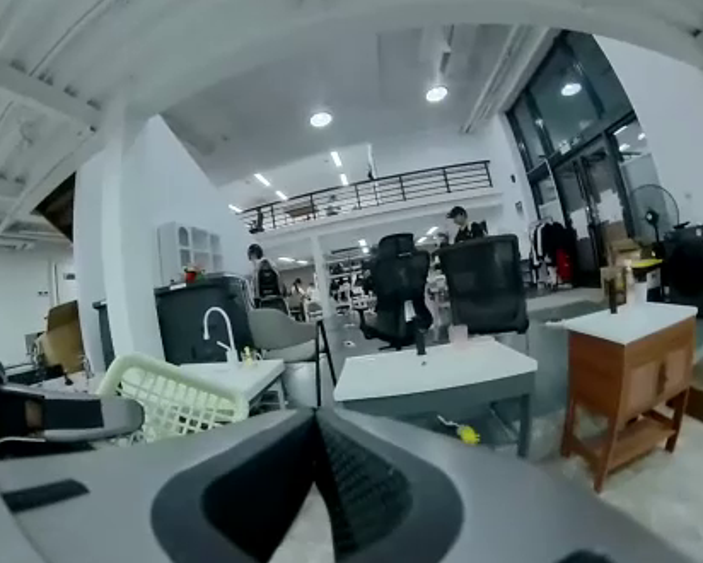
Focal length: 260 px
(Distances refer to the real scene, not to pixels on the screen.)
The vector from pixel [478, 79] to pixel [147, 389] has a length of 790 cm.
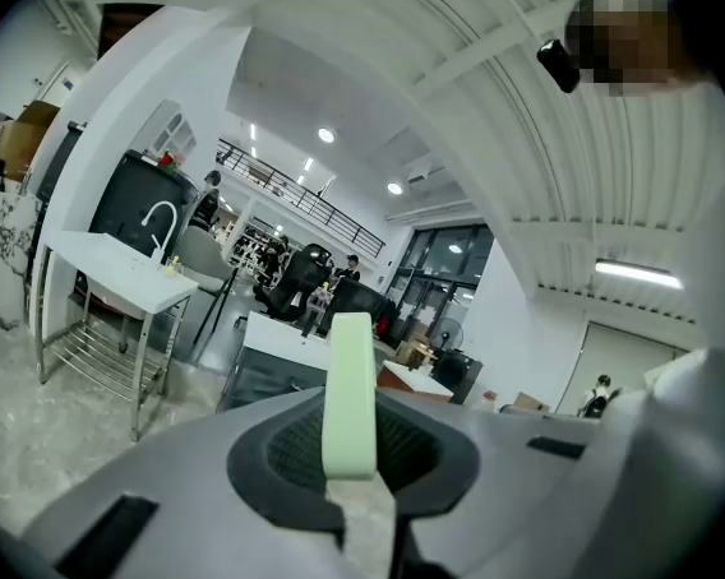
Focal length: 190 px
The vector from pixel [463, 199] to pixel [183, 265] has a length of 659 cm.
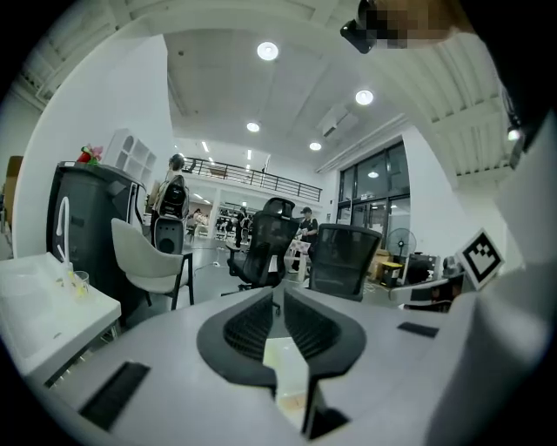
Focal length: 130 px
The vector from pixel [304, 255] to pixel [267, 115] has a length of 581 cm.
